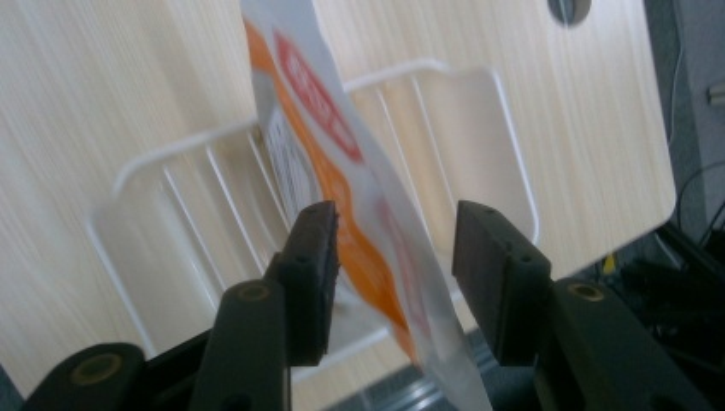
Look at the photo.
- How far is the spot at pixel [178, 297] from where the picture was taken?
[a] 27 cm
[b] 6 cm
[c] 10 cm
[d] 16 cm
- a
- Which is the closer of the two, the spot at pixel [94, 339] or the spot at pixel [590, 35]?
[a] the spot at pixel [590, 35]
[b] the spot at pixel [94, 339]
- b
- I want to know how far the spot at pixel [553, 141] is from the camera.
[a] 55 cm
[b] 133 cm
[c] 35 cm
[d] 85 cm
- c
